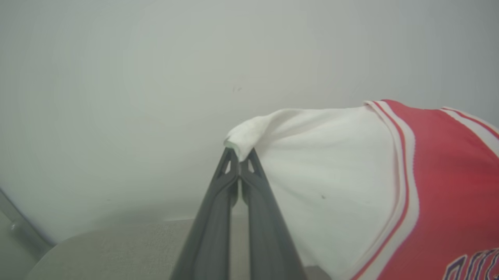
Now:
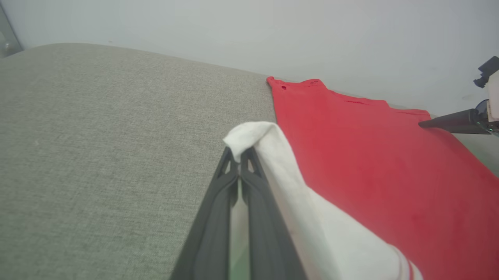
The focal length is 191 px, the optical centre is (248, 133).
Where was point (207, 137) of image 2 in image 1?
out of view
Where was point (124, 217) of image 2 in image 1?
out of view
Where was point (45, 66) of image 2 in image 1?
out of view
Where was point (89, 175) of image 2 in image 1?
out of view
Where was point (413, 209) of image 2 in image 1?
out of view
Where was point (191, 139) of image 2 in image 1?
out of view
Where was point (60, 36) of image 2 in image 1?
[74, 194]
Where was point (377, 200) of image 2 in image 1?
out of view
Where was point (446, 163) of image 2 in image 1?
out of view
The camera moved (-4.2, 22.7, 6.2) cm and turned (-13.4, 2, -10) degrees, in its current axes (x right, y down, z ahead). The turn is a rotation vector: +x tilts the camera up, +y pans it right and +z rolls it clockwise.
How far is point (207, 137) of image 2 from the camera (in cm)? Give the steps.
Match in image 1: out of view, so can't triangulate
Depth ≈ 19.9 cm
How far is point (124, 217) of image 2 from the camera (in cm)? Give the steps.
Match in image 1: out of view, so can't triangulate
Depth ≈ 12.9 cm
